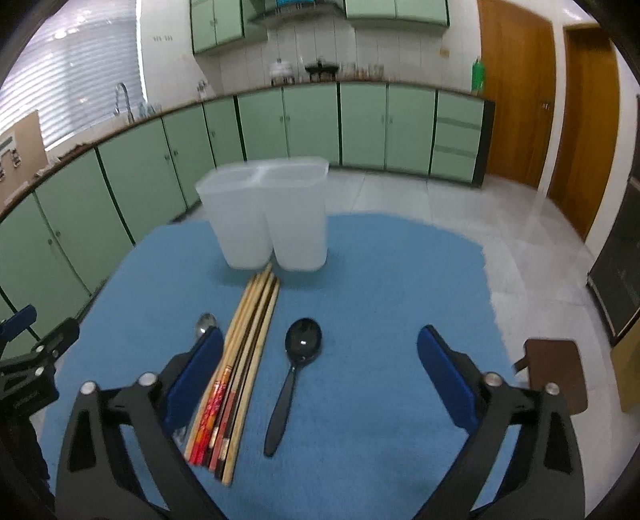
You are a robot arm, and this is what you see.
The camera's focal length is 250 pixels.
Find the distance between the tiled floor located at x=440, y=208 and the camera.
Approx. 140.4 centimeters
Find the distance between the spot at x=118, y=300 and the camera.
Approx. 28.0 centimeters
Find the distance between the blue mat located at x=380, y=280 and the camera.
Approx. 29.2 centimeters
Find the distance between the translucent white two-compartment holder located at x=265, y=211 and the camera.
Approx. 26.4 centimeters
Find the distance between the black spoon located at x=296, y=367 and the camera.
Approx. 20.2 centimeters
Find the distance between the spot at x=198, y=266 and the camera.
Approx. 33.1 centimeters
